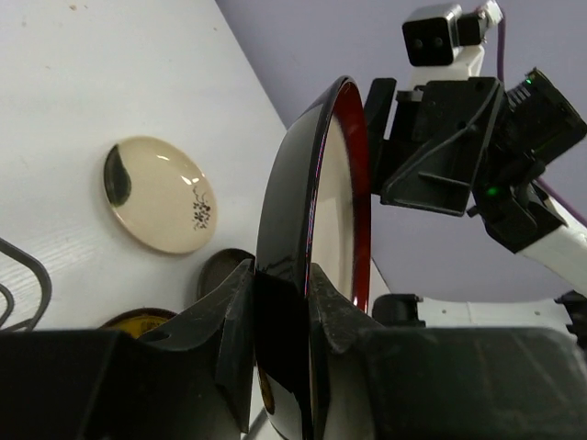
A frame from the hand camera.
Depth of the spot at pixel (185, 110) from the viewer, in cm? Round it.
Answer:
Close to 53 cm.
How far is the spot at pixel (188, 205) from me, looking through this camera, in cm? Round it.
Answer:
I'd say 45 cm.
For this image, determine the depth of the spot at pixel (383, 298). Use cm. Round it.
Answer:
Approximately 55 cm.
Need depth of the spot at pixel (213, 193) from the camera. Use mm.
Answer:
Looks like 506 mm.
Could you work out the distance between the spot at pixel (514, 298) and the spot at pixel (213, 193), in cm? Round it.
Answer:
About 65 cm apart.
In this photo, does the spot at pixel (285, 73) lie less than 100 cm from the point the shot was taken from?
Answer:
Yes
